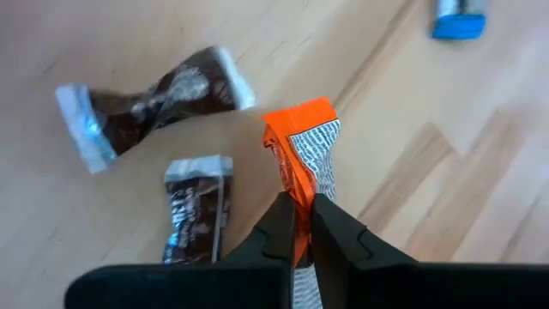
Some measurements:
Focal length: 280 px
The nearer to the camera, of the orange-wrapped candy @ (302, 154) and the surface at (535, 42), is the orange-wrapped candy @ (302, 154).
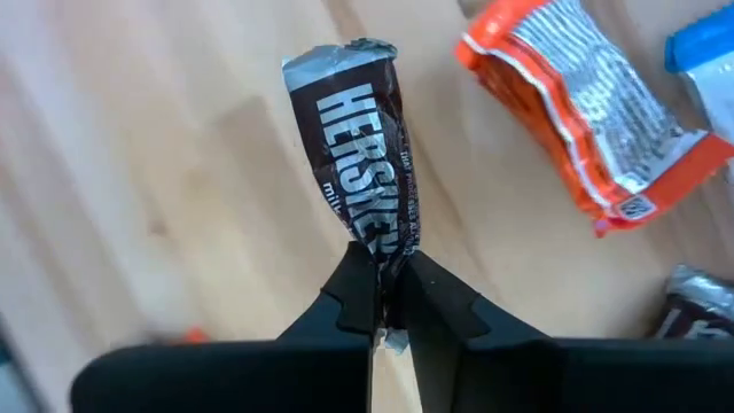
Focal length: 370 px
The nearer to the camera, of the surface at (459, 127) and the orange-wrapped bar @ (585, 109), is the orange-wrapped bar @ (585, 109).
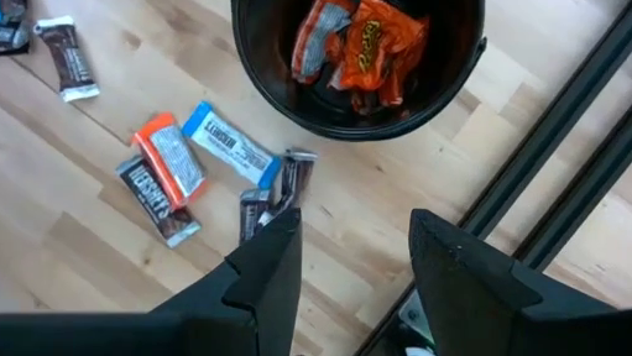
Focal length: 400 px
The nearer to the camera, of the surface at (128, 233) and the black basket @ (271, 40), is the black basket @ (271, 40).
